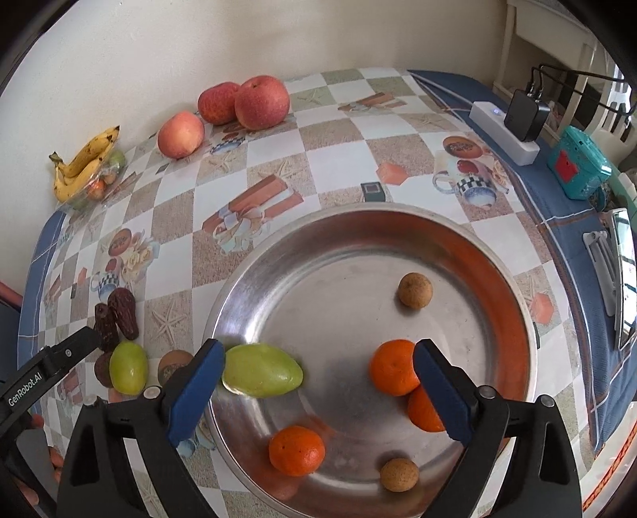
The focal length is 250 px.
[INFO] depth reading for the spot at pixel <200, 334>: 18 cm
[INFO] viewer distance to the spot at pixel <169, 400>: 6 cm
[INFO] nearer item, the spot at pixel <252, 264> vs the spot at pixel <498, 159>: the spot at pixel <252, 264>
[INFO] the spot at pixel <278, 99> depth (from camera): 24 cm
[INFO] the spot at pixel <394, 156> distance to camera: 22 cm
